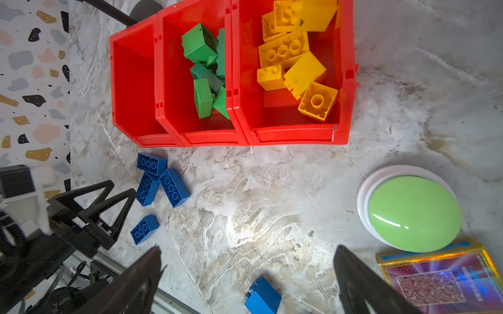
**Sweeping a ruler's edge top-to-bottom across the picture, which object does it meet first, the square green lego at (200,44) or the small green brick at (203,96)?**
the square green lego

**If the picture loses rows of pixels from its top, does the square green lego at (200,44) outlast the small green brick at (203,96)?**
no

